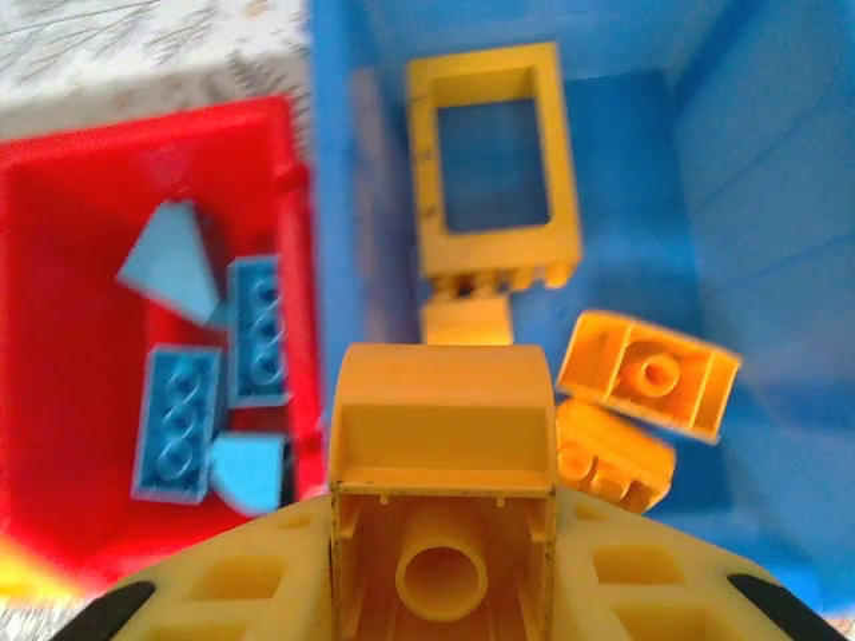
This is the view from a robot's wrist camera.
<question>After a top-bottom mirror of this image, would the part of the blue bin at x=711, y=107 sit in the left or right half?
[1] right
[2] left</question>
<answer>[1]</answer>
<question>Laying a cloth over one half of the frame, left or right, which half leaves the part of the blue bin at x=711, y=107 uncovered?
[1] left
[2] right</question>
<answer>[1]</answer>
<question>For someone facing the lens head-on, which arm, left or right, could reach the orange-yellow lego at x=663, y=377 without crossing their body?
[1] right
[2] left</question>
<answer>[2]</answer>
